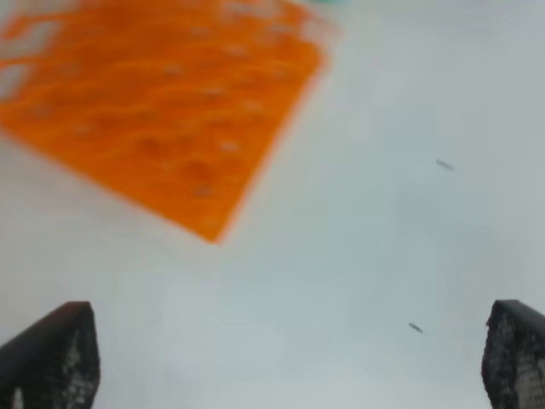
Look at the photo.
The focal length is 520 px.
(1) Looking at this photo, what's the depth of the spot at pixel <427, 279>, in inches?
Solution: 15.4 in
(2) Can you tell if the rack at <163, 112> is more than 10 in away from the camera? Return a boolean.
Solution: True
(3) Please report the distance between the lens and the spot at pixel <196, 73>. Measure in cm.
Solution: 37.9 cm
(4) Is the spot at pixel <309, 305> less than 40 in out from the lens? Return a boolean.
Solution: True
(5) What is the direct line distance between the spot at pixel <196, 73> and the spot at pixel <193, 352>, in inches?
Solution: 8.0 in
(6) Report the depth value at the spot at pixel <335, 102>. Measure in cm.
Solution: 41.7 cm
